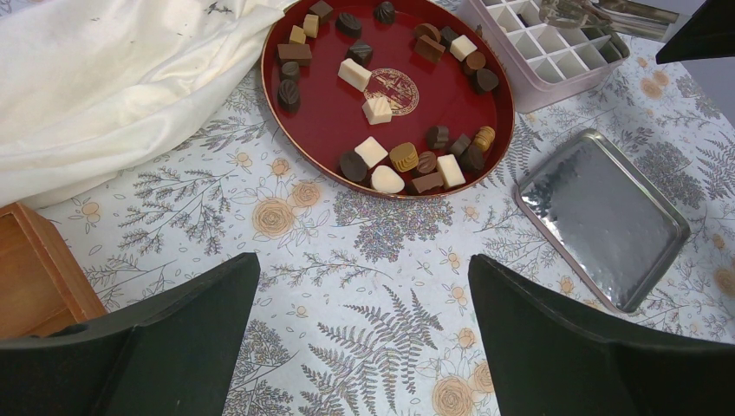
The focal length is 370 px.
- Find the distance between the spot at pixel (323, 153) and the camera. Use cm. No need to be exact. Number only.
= 39
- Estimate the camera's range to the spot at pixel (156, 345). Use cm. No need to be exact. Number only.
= 8
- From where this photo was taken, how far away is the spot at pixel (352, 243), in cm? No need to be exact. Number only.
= 37
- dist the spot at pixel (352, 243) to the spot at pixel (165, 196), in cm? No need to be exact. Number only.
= 18
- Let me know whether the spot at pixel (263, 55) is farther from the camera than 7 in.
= yes
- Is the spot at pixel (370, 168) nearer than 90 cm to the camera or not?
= yes
